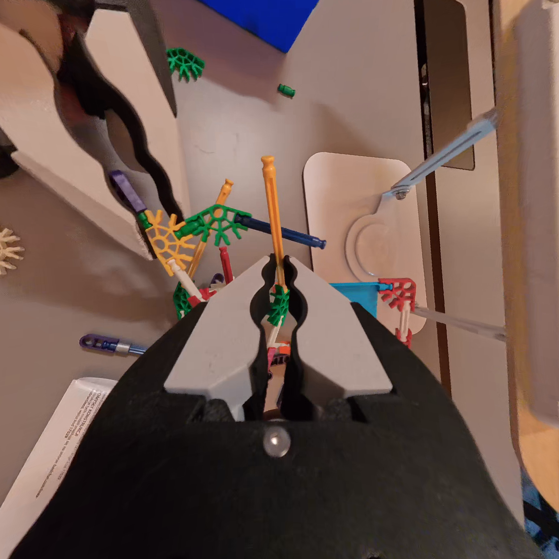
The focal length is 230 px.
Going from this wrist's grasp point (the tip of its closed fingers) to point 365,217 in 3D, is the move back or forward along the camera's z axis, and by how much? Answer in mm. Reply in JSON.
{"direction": "forward", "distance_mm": 124}

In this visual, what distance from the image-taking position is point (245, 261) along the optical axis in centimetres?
23.0

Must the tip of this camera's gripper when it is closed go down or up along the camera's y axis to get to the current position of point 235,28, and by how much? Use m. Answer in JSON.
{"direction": "up", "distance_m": 0.231}

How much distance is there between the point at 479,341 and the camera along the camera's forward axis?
365 mm

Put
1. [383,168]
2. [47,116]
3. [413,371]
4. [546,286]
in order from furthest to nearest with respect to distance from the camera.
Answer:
[383,168] → [546,286] → [47,116] → [413,371]

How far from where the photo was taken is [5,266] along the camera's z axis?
0.527 feet

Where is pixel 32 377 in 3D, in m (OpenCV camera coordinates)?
(-0.178, 0.070, 0.169)

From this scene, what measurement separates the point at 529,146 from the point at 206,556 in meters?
0.193

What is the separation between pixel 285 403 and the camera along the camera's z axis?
235mm

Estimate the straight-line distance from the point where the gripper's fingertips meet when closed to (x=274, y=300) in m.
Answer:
0.030

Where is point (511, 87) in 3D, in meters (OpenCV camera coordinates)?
(0.125, -0.104, 0.127)

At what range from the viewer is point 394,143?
305 millimetres

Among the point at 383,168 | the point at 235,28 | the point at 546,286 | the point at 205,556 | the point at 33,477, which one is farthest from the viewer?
the point at 383,168

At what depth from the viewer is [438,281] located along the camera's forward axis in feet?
1.094

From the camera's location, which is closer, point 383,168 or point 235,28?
point 235,28

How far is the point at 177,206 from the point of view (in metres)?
0.131

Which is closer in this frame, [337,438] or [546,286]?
[337,438]

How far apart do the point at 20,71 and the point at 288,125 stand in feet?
0.702

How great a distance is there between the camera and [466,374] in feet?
1.154

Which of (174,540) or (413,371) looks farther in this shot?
(413,371)

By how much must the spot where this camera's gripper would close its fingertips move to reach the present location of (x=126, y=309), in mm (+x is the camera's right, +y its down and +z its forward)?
(-125, 39, 39)

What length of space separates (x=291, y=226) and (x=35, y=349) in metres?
0.231

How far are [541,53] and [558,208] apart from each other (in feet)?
0.240

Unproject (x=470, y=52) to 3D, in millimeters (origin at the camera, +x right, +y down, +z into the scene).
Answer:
(300, -356, 368)

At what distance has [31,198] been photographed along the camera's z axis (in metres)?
0.170

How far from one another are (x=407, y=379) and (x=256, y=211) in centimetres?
20.2

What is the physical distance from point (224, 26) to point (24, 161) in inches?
9.58
